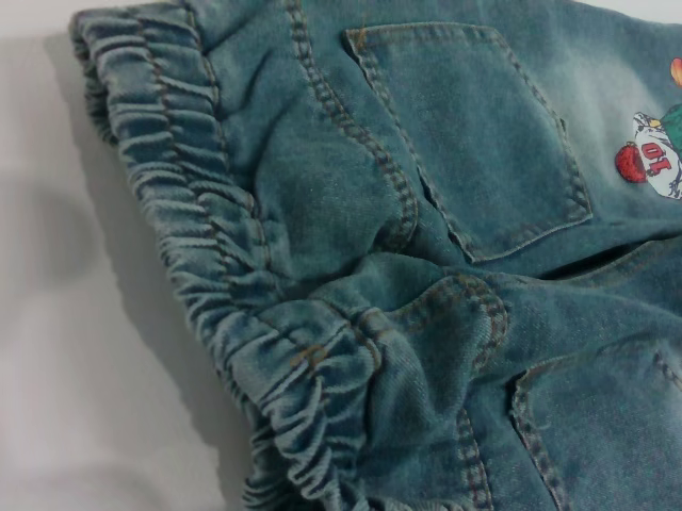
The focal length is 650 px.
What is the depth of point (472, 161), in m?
0.288
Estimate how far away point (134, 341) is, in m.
0.195
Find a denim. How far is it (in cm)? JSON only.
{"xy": [422, 274], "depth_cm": 22.8}
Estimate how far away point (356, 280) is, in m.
0.206
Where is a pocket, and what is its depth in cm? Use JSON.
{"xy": [482, 132], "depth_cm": 29.7}
